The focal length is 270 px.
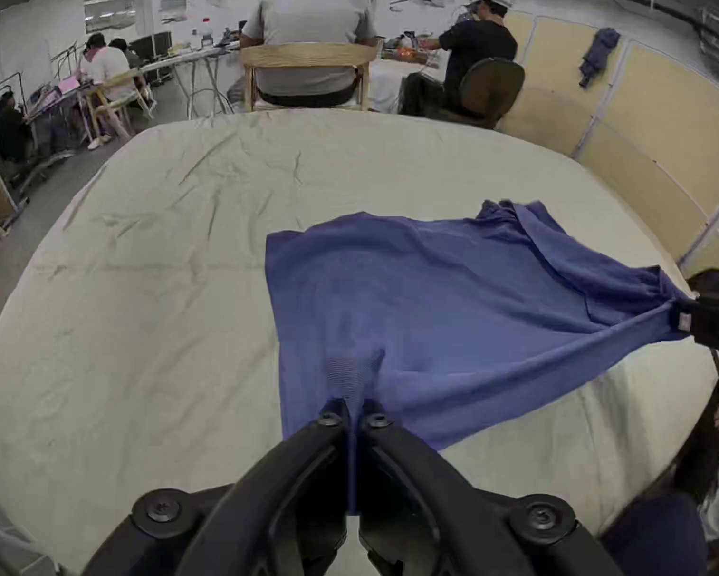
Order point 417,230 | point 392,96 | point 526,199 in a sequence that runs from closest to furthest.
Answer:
point 417,230 → point 526,199 → point 392,96

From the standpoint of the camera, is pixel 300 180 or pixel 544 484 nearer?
pixel 544 484

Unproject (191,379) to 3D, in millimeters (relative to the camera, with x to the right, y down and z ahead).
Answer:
(-180, 99, 244)

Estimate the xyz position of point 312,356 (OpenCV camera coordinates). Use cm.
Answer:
(-4.8, 7.0, 26.9)

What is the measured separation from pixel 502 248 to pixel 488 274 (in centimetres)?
7.4

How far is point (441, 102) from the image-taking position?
1296 millimetres

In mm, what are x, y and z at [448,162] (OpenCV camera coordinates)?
(222, -308, 600)

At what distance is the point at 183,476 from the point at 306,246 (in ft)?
0.987

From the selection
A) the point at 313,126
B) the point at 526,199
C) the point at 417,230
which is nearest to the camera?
the point at 417,230

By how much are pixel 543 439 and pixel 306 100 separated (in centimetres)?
118.5

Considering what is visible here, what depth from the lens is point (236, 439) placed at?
21.9cm

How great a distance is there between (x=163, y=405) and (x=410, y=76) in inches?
79.25

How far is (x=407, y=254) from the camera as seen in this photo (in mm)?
346

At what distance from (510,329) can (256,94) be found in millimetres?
1219

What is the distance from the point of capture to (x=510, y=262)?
359mm

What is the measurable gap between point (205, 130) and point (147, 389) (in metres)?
0.737

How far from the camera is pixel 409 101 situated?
5.055 feet

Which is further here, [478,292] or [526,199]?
[526,199]

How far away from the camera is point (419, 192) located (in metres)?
0.491

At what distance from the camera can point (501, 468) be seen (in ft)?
0.716

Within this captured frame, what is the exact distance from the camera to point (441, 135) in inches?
28.47

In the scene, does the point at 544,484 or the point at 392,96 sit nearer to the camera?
the point at 544,484

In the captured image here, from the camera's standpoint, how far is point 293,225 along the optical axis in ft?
1.296
